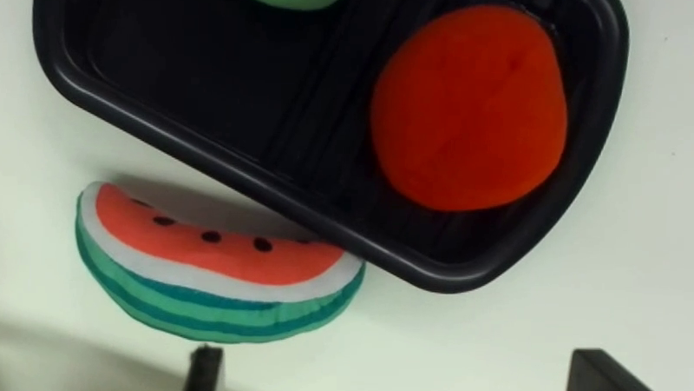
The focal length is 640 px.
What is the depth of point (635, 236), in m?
0.312
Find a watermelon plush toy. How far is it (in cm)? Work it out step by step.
Location: (219, 287)
Endpoints: (76, 241), (339, 313)
Size in the image = sqrt((339 - 76)^2 + (313 - 241)^2) = 273 px
Real size: about 11.9 cm
Distance from the camera = focal length * real size / size in the image = 640 * 11.9 / 273 = 27.9 cm
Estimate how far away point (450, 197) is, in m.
0.258
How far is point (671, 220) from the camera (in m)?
0.311
